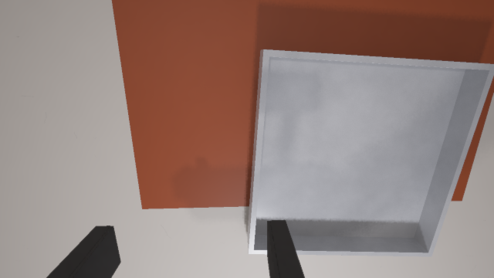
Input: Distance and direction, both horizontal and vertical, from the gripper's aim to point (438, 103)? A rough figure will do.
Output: The move is 9 inches right and 1 inch up.
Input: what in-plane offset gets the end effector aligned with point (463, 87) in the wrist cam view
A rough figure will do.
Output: Slide 10 inches right and 2 inches up.
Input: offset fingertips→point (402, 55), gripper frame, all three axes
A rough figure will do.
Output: Shift 7 inches right, 3 inches up and 7 inches forward.
